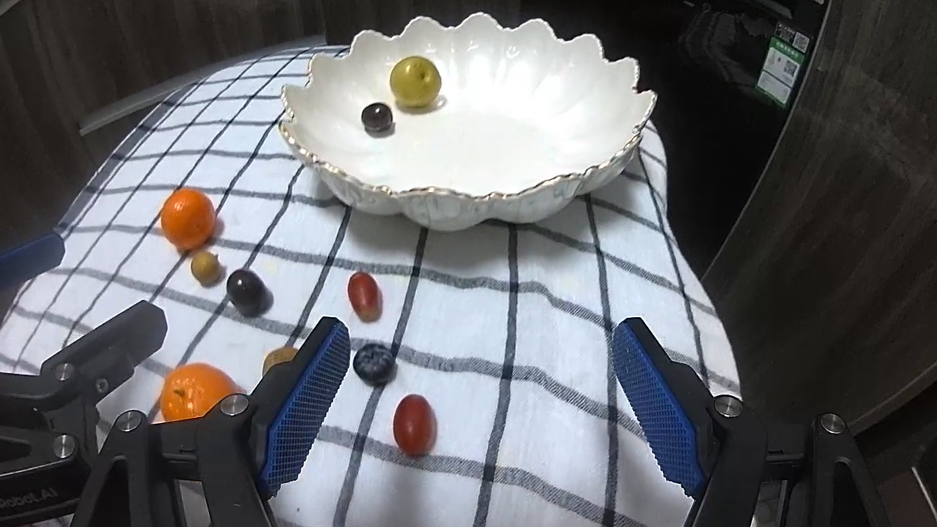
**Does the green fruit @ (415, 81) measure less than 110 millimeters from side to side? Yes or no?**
yes

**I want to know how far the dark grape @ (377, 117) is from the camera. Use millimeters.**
approximately 333 millimeters

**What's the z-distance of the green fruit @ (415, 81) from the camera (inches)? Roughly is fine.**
approximately 14 inches

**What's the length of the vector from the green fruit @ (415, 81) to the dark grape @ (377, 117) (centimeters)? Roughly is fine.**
approximately 5 centimeters

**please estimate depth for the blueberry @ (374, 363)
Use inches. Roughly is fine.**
approximately 7 inches

